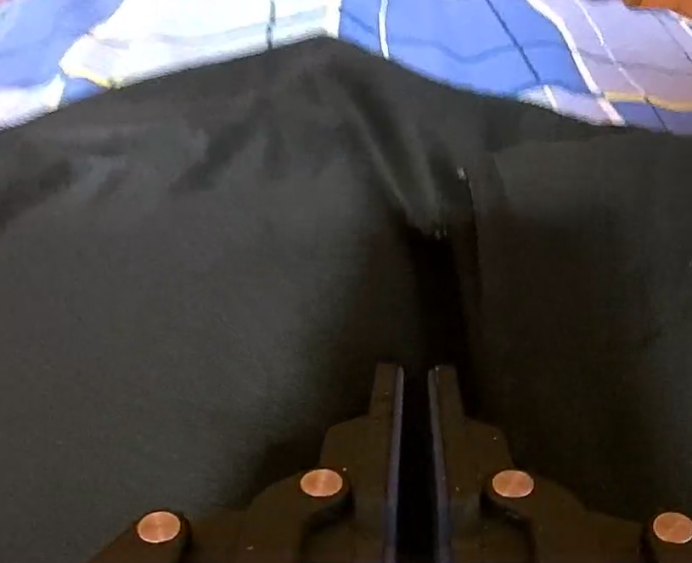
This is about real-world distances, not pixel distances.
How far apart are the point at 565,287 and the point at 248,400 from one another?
91mm

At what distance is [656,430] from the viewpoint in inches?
4.36

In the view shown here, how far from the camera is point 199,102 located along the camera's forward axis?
189mm

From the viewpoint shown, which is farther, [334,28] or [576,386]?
[334,28]

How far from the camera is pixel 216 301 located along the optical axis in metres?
0.15

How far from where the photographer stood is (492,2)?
0.33 metres

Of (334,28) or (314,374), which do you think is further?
(334,28)

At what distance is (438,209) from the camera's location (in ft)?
0.53

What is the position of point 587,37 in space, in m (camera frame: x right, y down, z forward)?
(0.164, -0.168, 0.306)

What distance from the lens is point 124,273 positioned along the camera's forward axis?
156 mm

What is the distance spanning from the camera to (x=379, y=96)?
0.607 feet

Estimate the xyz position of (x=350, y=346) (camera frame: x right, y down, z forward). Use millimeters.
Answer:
(1, 18, 141)

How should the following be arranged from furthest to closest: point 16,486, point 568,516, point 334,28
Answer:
point 334,28
point 16,486
point 568,516

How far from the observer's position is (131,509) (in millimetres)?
118

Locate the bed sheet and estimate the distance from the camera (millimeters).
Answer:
[458, 16], 316 millimeters

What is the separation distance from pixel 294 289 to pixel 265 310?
10mm

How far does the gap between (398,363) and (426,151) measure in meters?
0.08

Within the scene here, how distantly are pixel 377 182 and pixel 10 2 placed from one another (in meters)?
0.45
